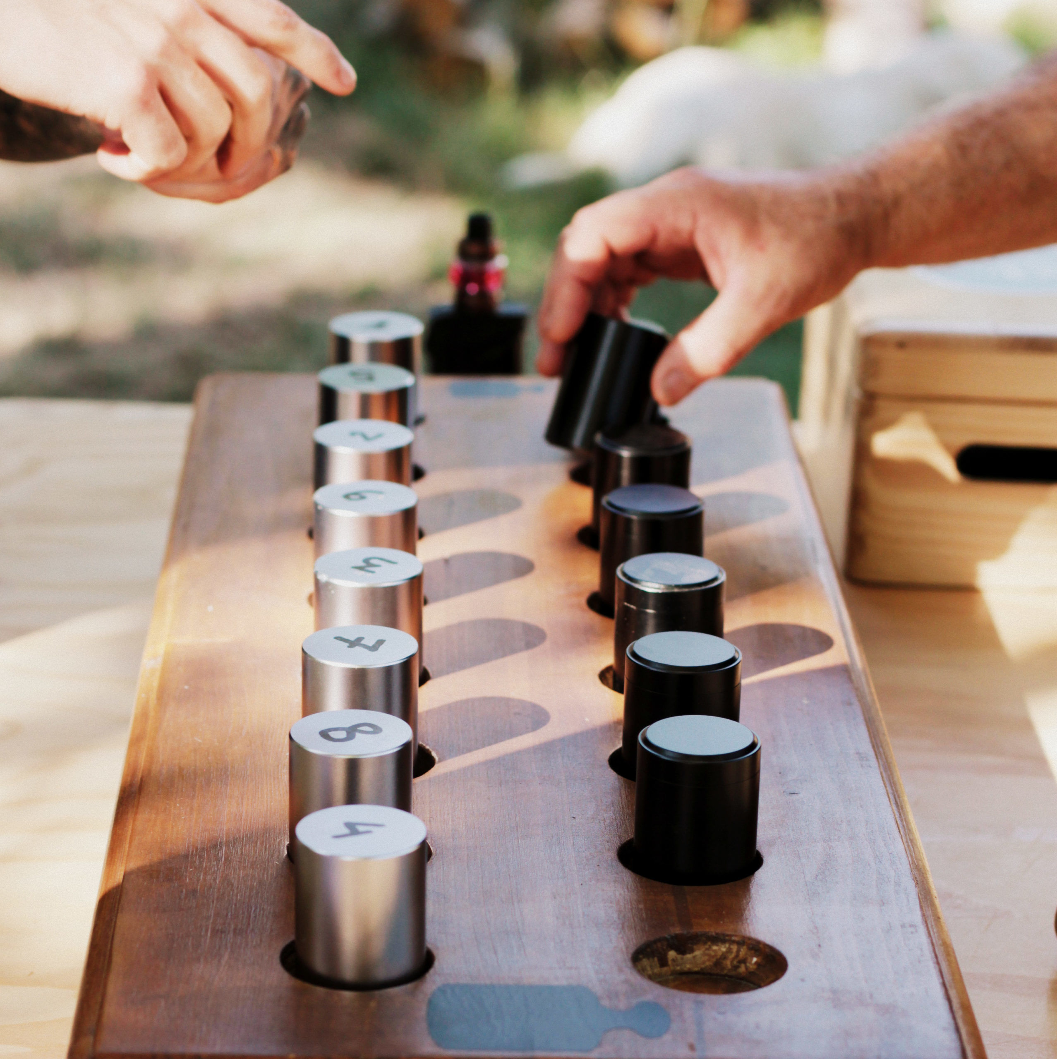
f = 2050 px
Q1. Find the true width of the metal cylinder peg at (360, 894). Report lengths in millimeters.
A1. 38 millimeters

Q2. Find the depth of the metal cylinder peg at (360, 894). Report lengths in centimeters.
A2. 60.2 centimeters

